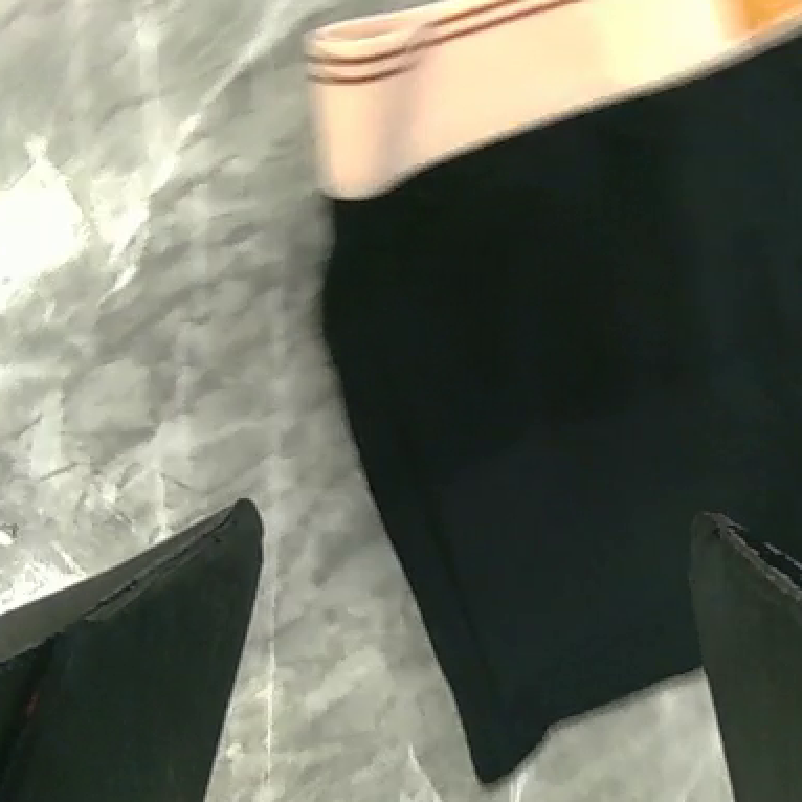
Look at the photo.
1. Would 'it's to the left of the underwear at column 771, row 225' be a correct hint for locating the tan waistband at column 417, row 86 in this photo?
yes
2. If the wrist turned the camera away from the underwear at column 771, row 225, would it be turning left or right?
left
